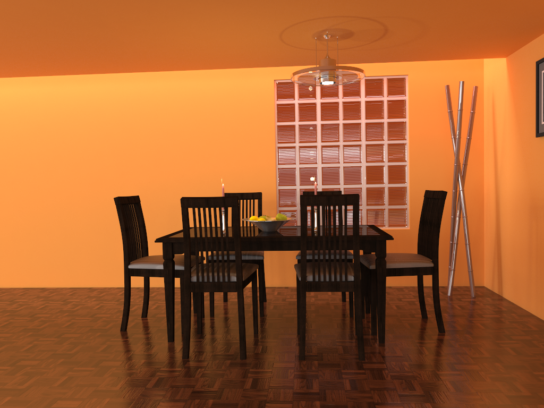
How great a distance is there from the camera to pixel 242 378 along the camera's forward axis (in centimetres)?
208

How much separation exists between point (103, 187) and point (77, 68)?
105cm

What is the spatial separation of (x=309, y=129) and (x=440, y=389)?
2.41 m

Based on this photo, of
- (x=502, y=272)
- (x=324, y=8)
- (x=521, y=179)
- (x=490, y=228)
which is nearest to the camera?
(x=324, y=8)

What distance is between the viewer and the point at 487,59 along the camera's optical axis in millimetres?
3665

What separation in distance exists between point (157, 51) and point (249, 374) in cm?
205

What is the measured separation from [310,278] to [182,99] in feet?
7.38

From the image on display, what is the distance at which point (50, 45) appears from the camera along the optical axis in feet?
9.27

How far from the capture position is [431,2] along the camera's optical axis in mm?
2277

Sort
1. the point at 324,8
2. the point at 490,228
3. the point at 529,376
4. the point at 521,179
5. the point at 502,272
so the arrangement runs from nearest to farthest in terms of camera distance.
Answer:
the point at 529,376 < the point at 324,8 < the point at 521,179 < the point at 502,272 < the point at 490,228

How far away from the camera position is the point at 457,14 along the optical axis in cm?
244

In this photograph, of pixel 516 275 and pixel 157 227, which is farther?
pixel 157 227

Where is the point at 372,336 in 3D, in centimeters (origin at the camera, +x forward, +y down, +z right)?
(261, 73, 56)

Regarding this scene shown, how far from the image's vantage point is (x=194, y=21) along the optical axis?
8.09 feet

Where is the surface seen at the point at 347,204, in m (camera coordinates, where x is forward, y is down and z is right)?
(2.21, 0.00, 0.35)

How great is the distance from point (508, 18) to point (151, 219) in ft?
9.66

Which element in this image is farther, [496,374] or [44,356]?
[44,356]

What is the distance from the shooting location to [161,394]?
193cm

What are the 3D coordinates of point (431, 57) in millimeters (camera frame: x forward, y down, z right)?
(3262, -1017, 1102)

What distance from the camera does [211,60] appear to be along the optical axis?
10.6 ft

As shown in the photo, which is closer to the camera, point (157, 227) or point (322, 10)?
point (322, 10)

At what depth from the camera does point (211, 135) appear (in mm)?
3931

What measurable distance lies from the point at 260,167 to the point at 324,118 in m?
0.66
